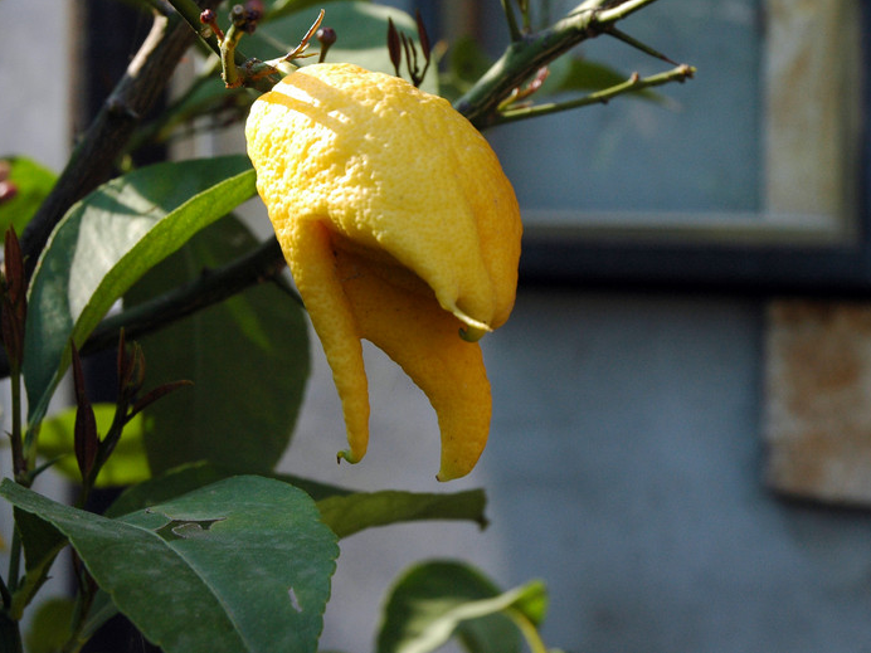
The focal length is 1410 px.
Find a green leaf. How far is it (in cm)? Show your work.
Pixel: (326, 500)
Edges: (130, 488), (481, 511)
Size in the image = √((481 - 130)² + (511 - 488)²) = 352 px
True size ≈ 10.6 cm
Depth = focal length · true size / size in the image = 1410 · 10.6 / 352 = 42.5 cm
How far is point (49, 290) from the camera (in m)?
0.42
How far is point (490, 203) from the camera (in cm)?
32.4
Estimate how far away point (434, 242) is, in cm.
30.9
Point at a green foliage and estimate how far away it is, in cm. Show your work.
Pixel: (117, 254)
Edges: (24, 383), (228, 156)
Size in the image = √((228 - 24)² + (383 - 156)²) = 305 px
True size ≈ 8.9 cm
Depth = focal length · true size / size in the image = 1410 · 8.9 / 305 = 41.1 cm
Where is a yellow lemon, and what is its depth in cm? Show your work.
Pixel: (390, 237)
Edges: (322, 63), (473, 463)
Size in the image = √((473 - 322)² + (463 - 63)²) = 428 px
True size ≈ 9.9 cm
Depth = focal length · true size / size in the image = 1410 · 9.9 / 428 = 32.6 cm
